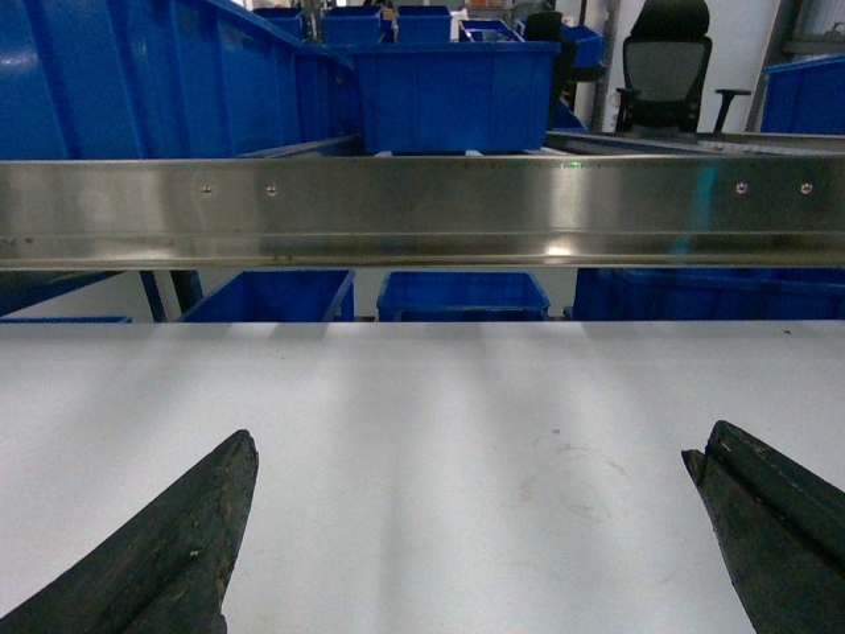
**Is the robot's tool lined up with the steel shelf rail seen at (423, 204), allowing 1 inch of error?**
Nope.

**How far does the TCP still need to travel forward to reach the level of the steel shelf rail seen at (423, 204) in inches? Roughly is fine.**
15 inches in the pointing direction.

